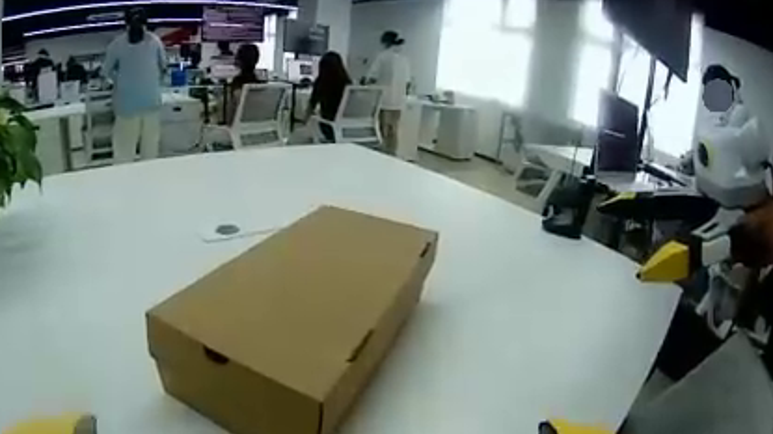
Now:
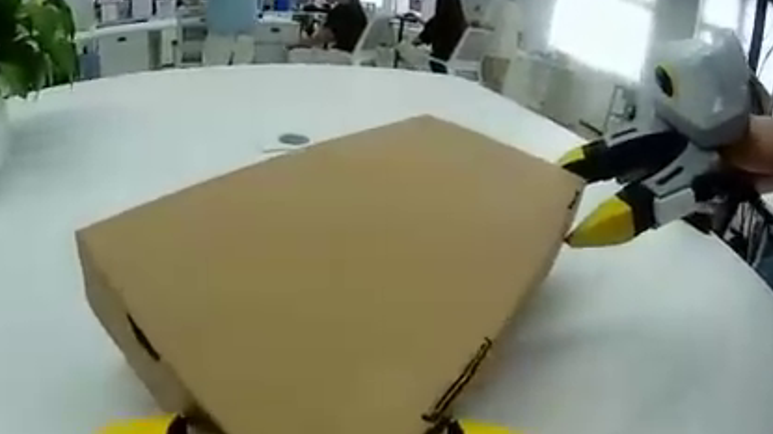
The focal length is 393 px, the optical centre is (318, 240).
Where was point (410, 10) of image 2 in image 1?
[302, 75]
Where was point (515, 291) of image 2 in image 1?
[382, 306]
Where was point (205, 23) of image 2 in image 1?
[112, 108]
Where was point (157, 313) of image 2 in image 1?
[219, 341]
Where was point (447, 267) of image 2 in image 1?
[346, 300]
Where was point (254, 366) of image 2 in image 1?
[272, 351]
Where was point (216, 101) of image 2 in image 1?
[154, 198]
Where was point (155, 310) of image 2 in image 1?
[218, 339]
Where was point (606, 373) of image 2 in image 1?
[475, 351]
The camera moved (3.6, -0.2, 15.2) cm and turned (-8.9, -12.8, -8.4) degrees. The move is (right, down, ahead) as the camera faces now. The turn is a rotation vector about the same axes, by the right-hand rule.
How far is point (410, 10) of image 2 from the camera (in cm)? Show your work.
In image 1: (302, 75)
Lens distortion: too large to triangulate
Depth by eye ≈ 309.8 cm
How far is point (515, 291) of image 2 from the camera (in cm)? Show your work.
In image 1: (382, 306)
Lens distortion: too large to triangulate
Depth by eye ≈ 13.4 cm
